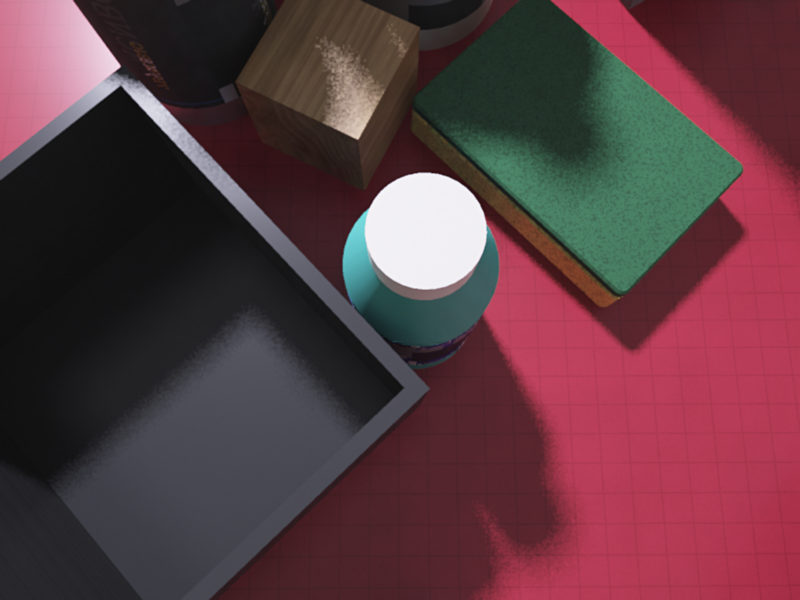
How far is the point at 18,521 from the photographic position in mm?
215

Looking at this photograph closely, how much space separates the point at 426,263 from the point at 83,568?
0.161m

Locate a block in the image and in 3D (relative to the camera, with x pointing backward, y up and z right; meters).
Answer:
(332,84), at (-0.237, 0.075, -0.024)

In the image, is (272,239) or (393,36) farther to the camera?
(393,36)

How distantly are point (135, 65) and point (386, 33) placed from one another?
0.092 metres

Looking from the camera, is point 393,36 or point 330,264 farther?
point 330,264

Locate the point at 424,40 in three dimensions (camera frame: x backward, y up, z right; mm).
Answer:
(-286, 110, 10)

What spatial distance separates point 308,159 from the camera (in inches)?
10.88

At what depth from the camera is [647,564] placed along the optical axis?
250mm

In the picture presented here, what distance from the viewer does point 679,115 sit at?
0.259 metres

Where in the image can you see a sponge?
(572,147)

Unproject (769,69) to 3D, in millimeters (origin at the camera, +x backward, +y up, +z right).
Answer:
(-292, 100, 160)

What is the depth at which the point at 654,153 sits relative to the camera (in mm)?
256

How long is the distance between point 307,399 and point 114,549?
88mm

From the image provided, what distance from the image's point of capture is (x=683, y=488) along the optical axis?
0.839 feet

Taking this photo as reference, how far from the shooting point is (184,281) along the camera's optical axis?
268 millimetres

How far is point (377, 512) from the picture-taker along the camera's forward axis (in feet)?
0.831

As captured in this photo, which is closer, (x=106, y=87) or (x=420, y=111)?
(x=106, y=87)

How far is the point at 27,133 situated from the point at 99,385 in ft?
0.373
